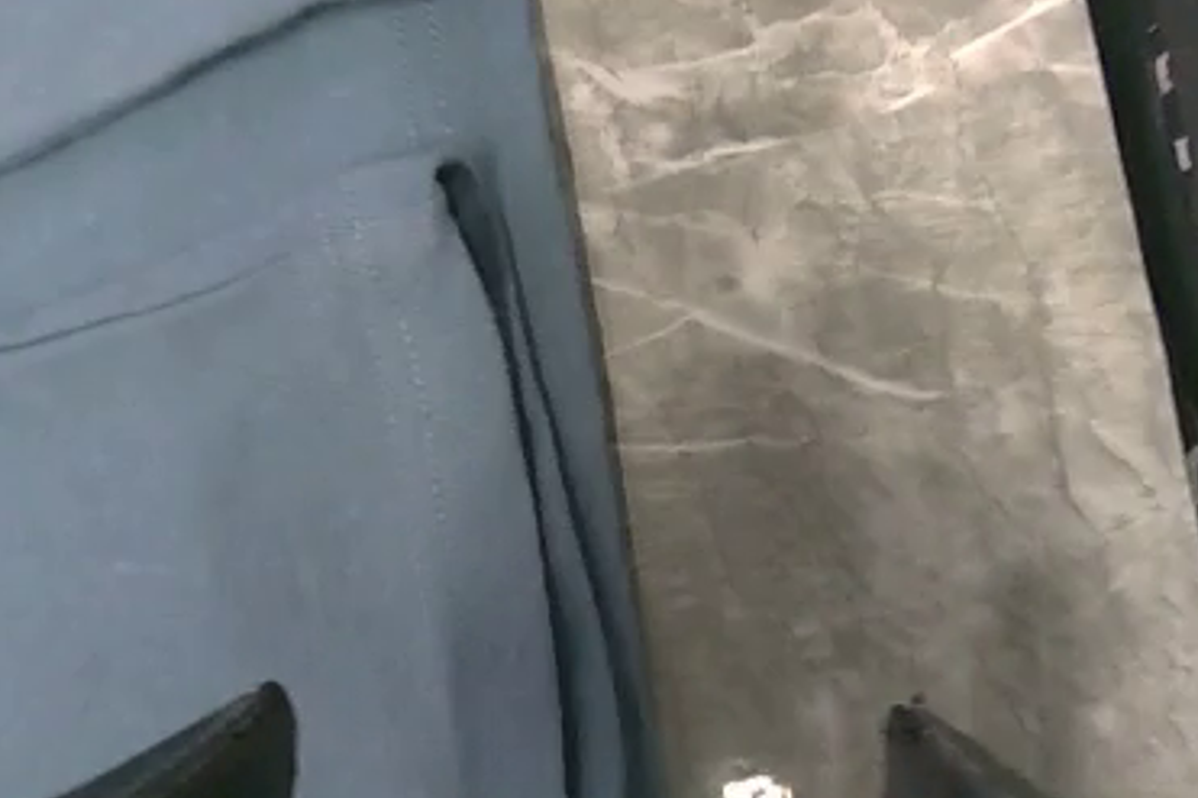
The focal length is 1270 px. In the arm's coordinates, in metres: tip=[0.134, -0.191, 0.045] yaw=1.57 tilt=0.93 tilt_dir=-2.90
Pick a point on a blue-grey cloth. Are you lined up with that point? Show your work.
Blue-grey cloth: at (156, 395)
Where the gripper would land, going straight down: (675, 708)
Offset right in the image ≈ -0.090 m
Offset up in the image ≈ 0.049 m
Image right, in the arm's axes = (cos(yaw), sin(yaw)) = (cos(1.57), sin(1.57)) = (0.001, 1.000)
Image up, in the arm's axes = (-sin(yaw), cos(yaw)) = (-1.000, 0.001)
Move = offset right × image right + offset up × image up = -0.090 × (0.001, 1.000) + 0.049 × (-1.000, 0.001) = (-0.049, -0.090) m
New position = tip + move = (0.134, -0.191) + (-0.049, -0.090) = (0.085, -0.281) m
Distance to move = √((-0.049)² + (-0.090)²) = 0.102 m
Lined up (within 0.02 m)? 0.102 ≥ 0.02, so no
